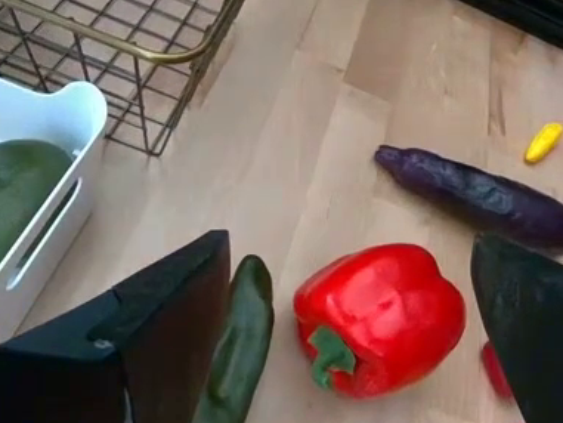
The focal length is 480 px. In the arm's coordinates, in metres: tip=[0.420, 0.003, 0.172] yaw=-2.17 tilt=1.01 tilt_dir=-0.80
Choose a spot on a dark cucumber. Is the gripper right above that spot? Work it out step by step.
Dark cucumber: at (238, 334)
Where the gripper would land: (237, 387)
Error right in the image: about -0.002 m
Error up in the image: about 0.025 m
Image right, in the arm's axes = (cos(yaw), sin(yaw)) = (cos(-2.17), sin(-2.17)) = (-0.564, -0.826)
Image up, in the arm's axes = (-sin(yaw), cos(yaw)) = (0.826, -0.564)
Move = error right * image right + error up * image up = -0.002 * (-0.564, -0.826) + 0.025 * (0.826, -0.564) = (0.022, -0.012) m
Target = tip + move = (0.420, 0.003) + (0.022, -0.012) = (0.442, -0.009) m
Length of the move = sqrt(0.022^2 + (-0.012)^2) = 0.025 m
Lined up (within 0.02 m)? 0.025 >= 0.02, so no
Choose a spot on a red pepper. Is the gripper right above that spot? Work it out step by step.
Red pepper: at (383, 314)
Where the gripper would land: (237, 387)
Error right in the image: about 0.063 m
Error up in the image: about 0.032 m
Image right, in the arm's axes = (cos(yaw), sin(yaw)) = (cos(-2.17), sin(-2.17)) = (-0.564, -0.826)
Image up, in the arm's axes = (-sin(yaw), cos(yaw)) = (0.826, -0.564)
Move = error right * image right + error up * image up = 0.063 * (-0.564, -0.826) + 0.032 * (0.826, -0.564) = (-0.009, -0.070) m
Target = tip + move = (0.420, 0.003) + (-0.009, -0.070) = (0.411, -0.067) m
Length of the move = sqrt((-0.009)^2 + (-0.070)^2) = 0.071 m
Lined up (within 0.02 m)? 0.071 >= 0.02, so no
